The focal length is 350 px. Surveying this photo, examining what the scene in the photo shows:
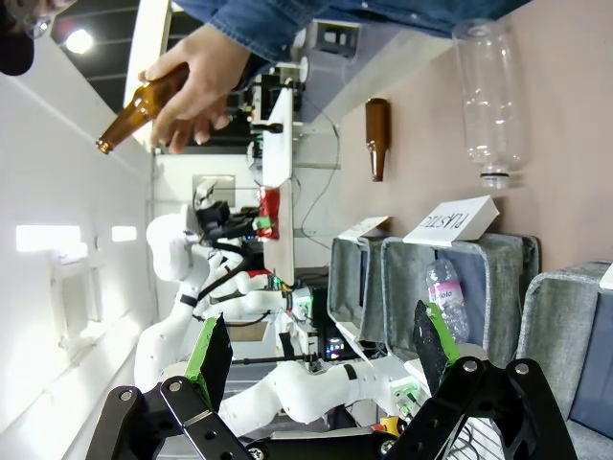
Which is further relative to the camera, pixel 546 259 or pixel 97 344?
pixel 97 344

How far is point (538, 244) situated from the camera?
15.03 inches

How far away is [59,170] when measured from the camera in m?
2.364

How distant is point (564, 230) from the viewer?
0.340m

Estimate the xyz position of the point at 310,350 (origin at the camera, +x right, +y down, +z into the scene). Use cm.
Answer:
(2.3, 64.8, 193.5)

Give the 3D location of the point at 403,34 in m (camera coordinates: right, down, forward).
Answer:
(0.716, -1.496, 2.214)

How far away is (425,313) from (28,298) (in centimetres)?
265.3

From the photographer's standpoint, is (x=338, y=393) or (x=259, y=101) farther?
(x=259, y=101)

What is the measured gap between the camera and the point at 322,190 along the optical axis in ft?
9.732

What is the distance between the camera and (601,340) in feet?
0.897

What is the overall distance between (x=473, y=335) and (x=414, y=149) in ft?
1.267

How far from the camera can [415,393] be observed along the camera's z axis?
2.819 feet

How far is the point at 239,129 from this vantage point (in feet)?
20.125

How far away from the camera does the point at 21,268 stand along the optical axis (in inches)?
70.65

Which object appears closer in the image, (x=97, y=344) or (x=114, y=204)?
(x=97, y=344)

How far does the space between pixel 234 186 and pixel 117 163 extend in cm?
245.4

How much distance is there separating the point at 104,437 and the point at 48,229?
288.2 cm

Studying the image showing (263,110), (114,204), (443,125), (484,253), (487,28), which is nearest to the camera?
(484,253)

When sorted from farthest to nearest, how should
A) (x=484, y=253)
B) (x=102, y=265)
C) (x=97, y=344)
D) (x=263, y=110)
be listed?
1. (x=263, y=110)
2. (x=102, y=265)
3. (x=97, y=344)
4. (x=484, y=253)

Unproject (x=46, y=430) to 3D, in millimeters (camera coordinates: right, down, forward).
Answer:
(-1875, 1392, 1714)

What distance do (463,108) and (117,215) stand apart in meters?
4.259

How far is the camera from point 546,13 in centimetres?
30.4

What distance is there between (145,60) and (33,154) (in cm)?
415.2
